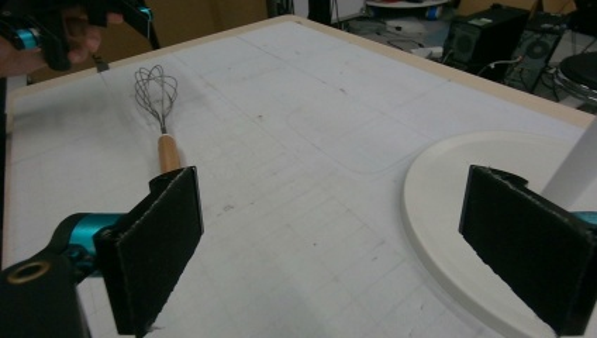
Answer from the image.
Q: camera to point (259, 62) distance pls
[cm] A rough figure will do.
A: 50 cm
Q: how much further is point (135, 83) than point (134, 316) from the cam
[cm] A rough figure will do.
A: 40 cm
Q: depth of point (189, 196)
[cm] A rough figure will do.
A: 9 cm
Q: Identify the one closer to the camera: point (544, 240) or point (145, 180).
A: point (544, 240)
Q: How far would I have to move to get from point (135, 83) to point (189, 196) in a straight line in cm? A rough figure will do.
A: 45 cm
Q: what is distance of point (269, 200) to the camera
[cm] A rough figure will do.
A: 27 cm
